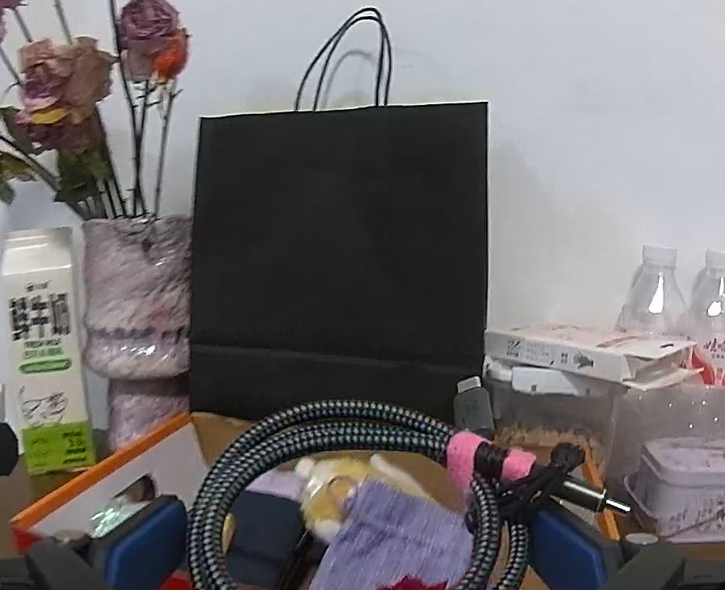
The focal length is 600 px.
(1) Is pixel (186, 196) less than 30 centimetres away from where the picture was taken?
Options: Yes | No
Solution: No
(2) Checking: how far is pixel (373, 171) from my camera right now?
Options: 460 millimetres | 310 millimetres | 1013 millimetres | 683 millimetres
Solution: 460 millimetres
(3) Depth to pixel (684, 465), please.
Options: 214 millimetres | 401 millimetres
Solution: 401 millimetres
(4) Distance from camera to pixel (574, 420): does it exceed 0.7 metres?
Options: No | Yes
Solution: No
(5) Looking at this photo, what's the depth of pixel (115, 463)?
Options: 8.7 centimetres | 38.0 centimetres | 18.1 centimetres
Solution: 38.0 centimetres
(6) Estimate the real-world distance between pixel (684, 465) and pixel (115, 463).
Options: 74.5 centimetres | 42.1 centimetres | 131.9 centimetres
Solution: 42.1 centimetres
